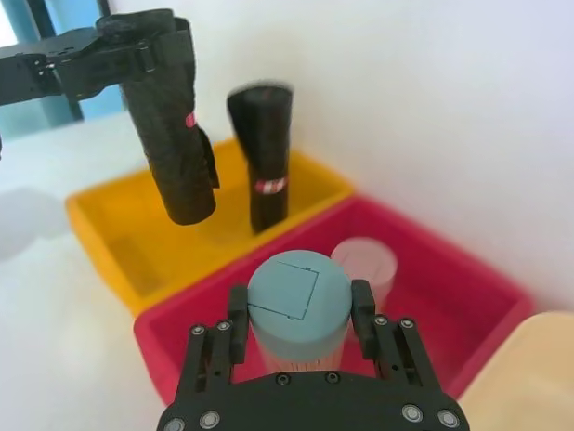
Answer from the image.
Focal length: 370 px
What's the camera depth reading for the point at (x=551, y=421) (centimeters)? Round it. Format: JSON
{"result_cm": 26}
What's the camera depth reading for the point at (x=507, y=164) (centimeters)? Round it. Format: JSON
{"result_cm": 26}
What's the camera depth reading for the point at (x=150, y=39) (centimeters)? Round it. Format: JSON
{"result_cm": 22}
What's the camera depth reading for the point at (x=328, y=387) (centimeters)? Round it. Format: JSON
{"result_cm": 11}
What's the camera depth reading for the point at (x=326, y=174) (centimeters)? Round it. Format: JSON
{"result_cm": 40}
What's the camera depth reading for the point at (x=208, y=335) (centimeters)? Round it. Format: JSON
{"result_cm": 15}
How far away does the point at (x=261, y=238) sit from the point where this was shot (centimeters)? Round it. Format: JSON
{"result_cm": 32}
